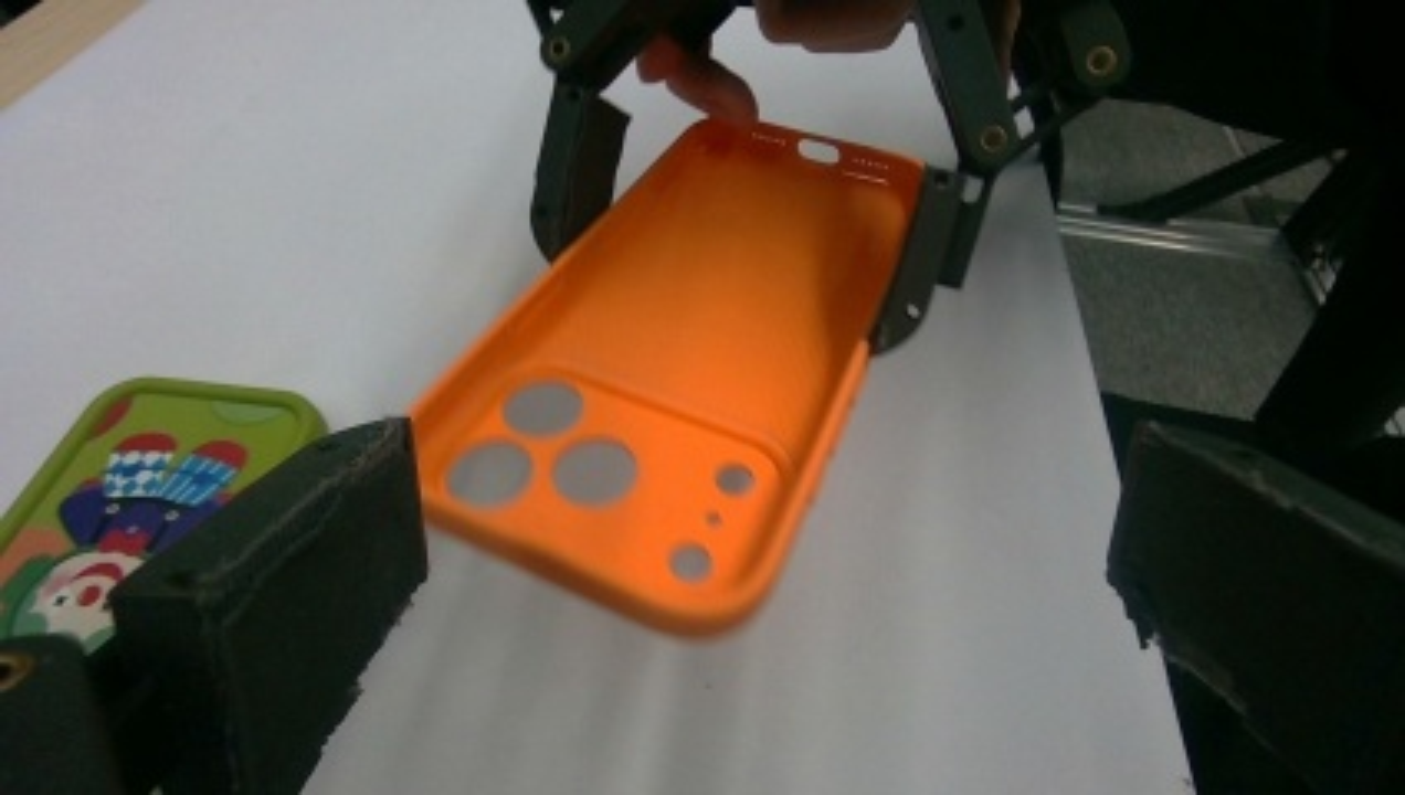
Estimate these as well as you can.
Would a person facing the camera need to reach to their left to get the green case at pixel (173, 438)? no
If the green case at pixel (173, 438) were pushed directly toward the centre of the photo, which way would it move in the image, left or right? right
